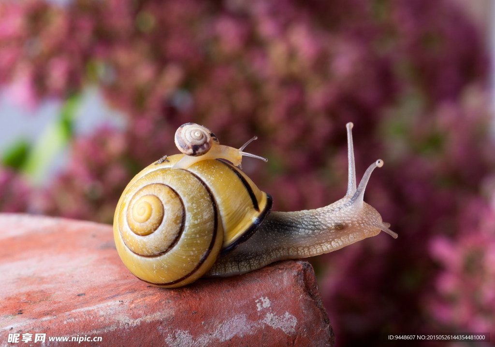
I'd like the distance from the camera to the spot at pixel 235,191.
4.0 inches.
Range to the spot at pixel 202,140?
4.0 inches.
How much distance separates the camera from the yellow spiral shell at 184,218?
3.9 inches.
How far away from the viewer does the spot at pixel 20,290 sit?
4.2 inches.
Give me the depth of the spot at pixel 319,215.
4.3 inches.
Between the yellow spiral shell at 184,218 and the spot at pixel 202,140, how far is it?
0.4 inches.
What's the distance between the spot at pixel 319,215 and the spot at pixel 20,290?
1.8 inches.
